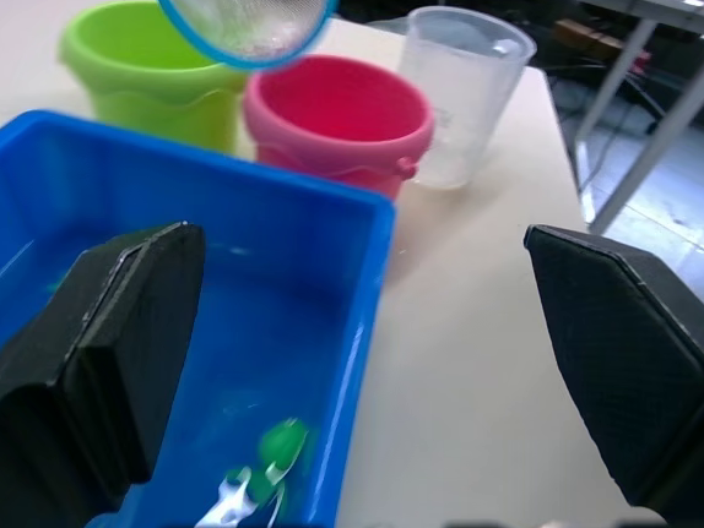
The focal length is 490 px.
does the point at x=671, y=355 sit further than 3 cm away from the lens yep
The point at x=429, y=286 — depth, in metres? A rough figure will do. 0.31 m
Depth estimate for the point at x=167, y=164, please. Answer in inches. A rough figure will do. 9 in
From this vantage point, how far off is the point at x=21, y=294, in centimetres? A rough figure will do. 23 cm
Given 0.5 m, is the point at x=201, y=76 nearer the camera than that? yep
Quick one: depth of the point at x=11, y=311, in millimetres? 226 mm
